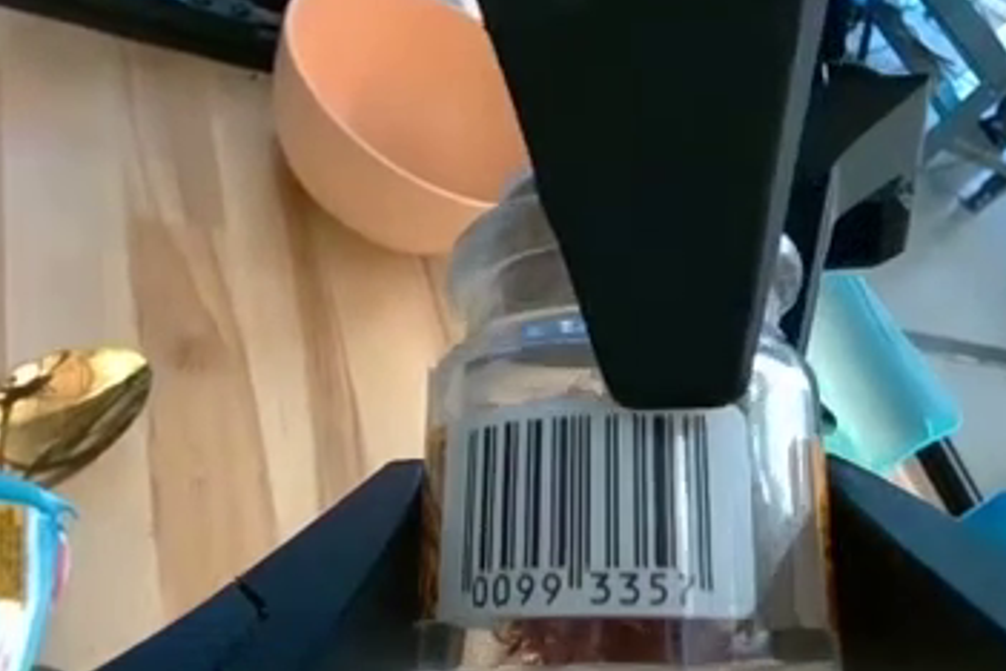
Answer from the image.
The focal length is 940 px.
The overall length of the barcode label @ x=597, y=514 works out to 2.7 cm.
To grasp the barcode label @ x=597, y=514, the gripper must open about 1.8 cm.
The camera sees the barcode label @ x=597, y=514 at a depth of 7.8 cm.
